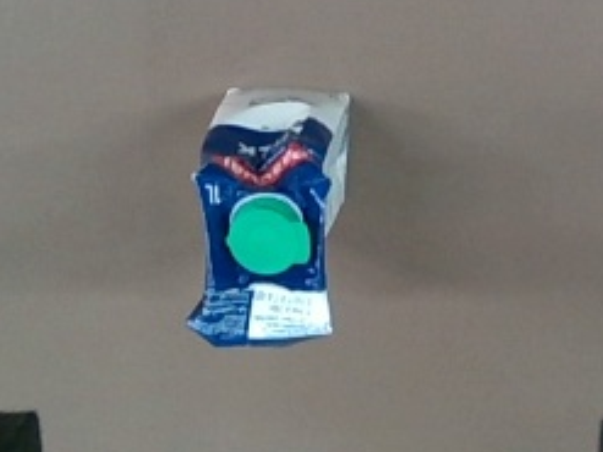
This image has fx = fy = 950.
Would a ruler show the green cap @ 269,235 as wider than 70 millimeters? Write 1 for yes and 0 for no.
0
